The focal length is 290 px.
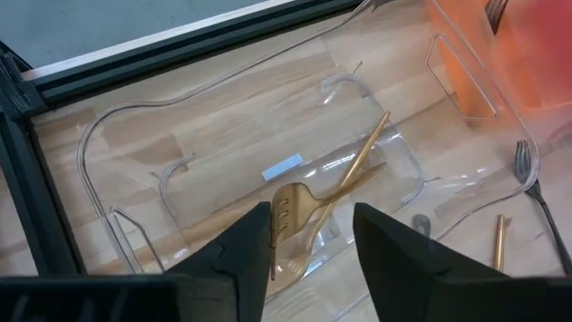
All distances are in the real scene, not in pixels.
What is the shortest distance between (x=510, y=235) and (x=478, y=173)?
0.069 metres

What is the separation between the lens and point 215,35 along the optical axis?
28.2cm

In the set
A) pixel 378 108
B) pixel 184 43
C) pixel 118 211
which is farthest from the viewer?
pixel 378 108

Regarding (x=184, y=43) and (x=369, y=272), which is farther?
(x=184, y=43)

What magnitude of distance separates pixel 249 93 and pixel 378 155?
5.54 inches

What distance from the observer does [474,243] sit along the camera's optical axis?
11.34 inches

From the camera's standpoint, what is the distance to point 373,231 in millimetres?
85

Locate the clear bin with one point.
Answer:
[266,133]

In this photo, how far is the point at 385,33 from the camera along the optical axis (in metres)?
0.327

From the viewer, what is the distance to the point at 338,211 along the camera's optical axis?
274 millimetres

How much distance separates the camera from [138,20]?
1163mm

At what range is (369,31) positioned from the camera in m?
0.324

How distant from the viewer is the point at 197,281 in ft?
0.126

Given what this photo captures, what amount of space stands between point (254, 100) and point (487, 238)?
0.270 m

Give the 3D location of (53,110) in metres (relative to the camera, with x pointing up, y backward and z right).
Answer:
(0.044, -0.253, -0.201)

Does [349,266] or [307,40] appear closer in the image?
[349,266]

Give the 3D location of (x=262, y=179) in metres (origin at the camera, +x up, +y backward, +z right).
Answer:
(-0.017, -0.269, -0.021)

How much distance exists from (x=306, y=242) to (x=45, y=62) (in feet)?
4.209
